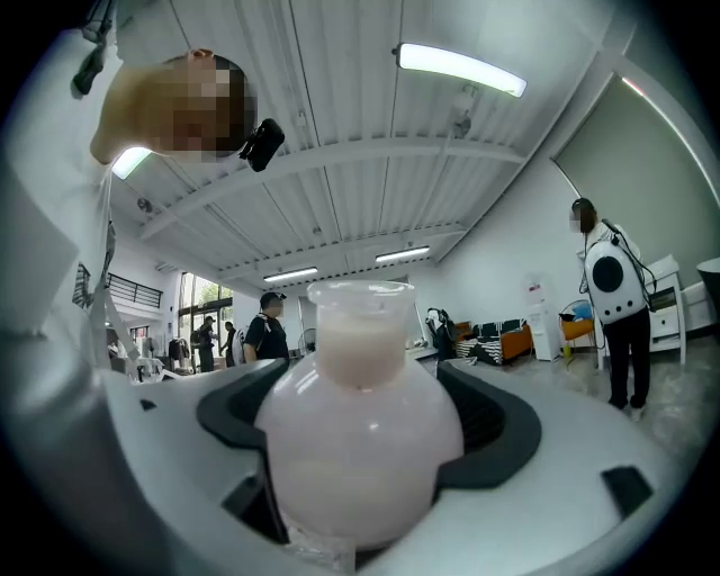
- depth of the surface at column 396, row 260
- 15.7 feet
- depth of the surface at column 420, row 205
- 8.4 feet
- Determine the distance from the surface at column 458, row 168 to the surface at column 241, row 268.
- 14.2 feet
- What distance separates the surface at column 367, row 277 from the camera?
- 16.7 feet
